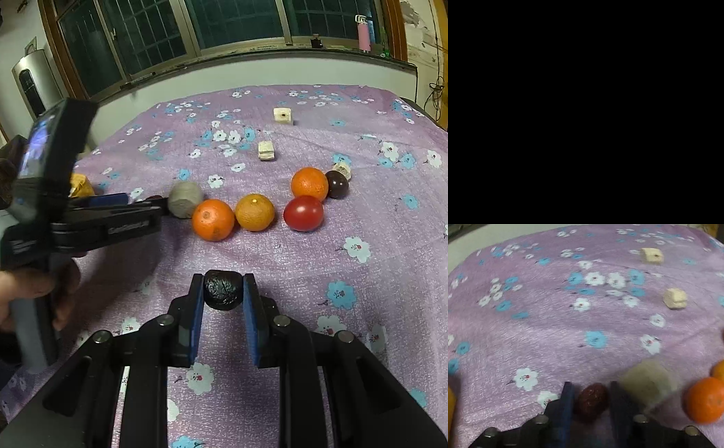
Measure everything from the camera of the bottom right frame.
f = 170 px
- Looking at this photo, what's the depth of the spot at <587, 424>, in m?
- approximately 0.105 m
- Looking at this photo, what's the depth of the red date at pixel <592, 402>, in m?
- approximately 0.105 m
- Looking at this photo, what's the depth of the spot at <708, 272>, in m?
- approximately 0.219 m
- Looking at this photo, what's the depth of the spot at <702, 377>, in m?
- approximately 0.115 m
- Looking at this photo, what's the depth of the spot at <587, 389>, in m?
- approximately 0.112 m
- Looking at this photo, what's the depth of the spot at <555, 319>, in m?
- approximately 0.175 m
